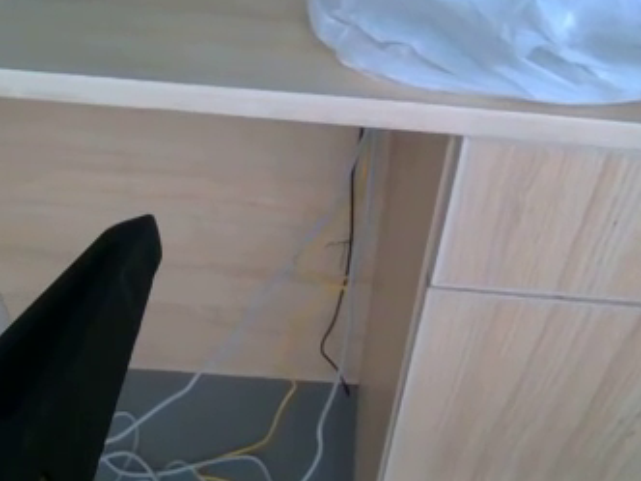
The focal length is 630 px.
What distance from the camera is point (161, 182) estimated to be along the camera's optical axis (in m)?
1.03

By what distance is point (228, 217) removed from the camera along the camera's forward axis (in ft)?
3.50

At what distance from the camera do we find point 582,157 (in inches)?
14.69

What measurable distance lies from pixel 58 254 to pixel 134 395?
0.35 m

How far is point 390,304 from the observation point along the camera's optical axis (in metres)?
0.67

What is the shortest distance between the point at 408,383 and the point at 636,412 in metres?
0.21

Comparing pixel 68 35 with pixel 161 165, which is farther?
pixel 161 165

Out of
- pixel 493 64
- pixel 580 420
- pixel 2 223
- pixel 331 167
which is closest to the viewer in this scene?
pixel 493 64

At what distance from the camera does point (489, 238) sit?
1.385 ft

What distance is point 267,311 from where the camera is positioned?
1.22 m

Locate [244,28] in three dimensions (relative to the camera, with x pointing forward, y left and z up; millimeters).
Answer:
(426, 49, 141)

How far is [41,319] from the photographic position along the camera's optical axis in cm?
9.6

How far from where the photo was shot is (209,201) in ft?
3.44

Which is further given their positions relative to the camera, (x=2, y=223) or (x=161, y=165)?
(x=2, y=223)

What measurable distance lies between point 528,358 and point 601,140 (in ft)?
0.70

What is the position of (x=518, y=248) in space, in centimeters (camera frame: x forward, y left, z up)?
(42.5, -13.8, -0.5)

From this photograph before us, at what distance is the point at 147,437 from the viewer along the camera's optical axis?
1.27m

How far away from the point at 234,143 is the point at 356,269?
0.30m

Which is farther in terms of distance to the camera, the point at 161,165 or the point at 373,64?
the point at 161,165

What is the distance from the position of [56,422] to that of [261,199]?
95.9cm

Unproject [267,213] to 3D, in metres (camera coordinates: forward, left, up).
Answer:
(1.055, 0.083, 0.044)

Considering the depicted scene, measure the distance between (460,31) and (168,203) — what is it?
0.80 meters

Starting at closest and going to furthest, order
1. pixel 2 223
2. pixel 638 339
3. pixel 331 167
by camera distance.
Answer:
pixel 638 339 < pixel 331 167 < pixel 2 223
